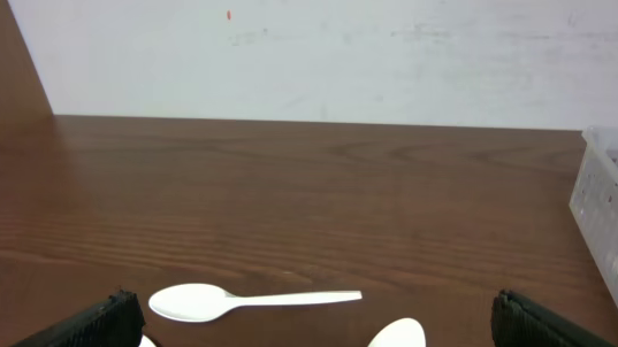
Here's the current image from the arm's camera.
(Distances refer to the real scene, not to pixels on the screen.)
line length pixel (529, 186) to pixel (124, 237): 461 millimetres
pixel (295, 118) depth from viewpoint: 614 millimetres
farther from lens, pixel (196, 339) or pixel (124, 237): Pixel (124, 237)
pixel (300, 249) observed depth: 358 millimetres
